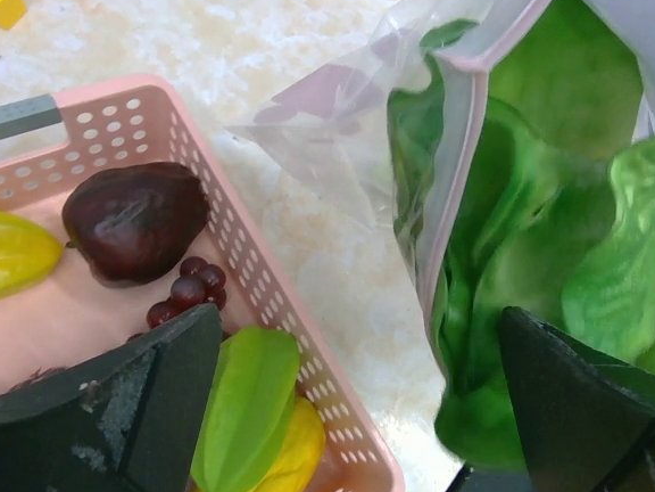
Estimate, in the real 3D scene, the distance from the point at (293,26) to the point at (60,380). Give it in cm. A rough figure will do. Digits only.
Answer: 44
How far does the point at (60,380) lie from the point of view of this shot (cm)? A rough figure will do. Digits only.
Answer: 9
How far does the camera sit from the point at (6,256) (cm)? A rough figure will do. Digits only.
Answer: 29
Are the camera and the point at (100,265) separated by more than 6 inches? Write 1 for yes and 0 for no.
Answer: 1
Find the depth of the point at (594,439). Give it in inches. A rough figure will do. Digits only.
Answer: 3
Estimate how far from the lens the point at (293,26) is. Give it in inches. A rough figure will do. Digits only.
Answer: 18
